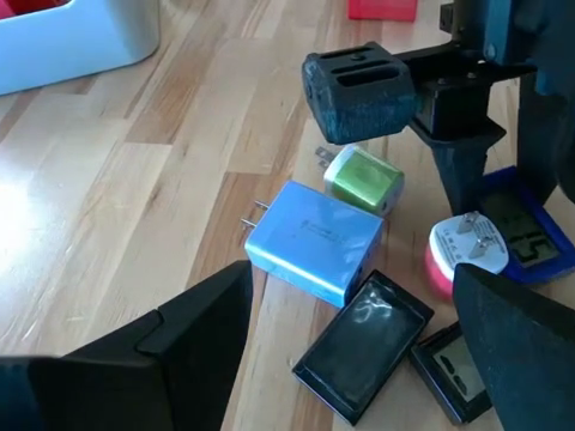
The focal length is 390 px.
Query: Is the green plug too wide relative to a 5 centimetres gripper opening? Write 1 for yes and 0 for no.
Result: 0
Query: How far should the green plug at (362, 180) move left/right, up/down and forward/back, in the camera's frame, to reach where the light blue plug block at (316, 240) is? Use centimeters.
Result: Left 2.4 centimetres; down 3.0 centimetres; back 1.5 centimetres.
